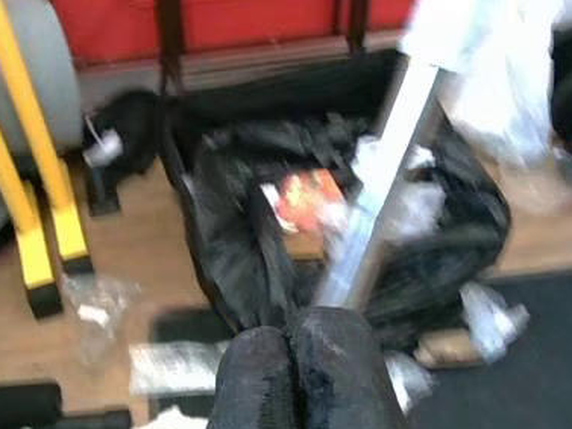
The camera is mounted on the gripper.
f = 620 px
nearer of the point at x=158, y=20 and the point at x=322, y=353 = the point at x=322, y=353
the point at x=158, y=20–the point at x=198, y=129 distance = 0.276 m
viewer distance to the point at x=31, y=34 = 1.014 m
